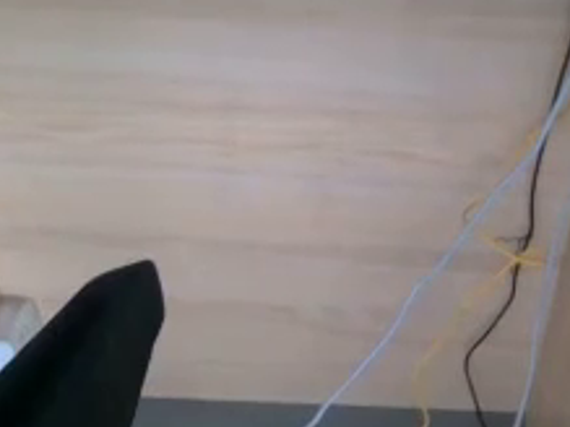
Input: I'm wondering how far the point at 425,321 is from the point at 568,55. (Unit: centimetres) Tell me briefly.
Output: Estimated: 41.8cm.
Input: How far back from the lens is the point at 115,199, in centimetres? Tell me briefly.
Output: It's about 110.7cm away.
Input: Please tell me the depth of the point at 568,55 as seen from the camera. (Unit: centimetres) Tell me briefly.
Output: It's roughly 88.2cm from the lens.
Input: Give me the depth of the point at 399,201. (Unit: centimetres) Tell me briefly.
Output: Somewhere near 103.9cm.
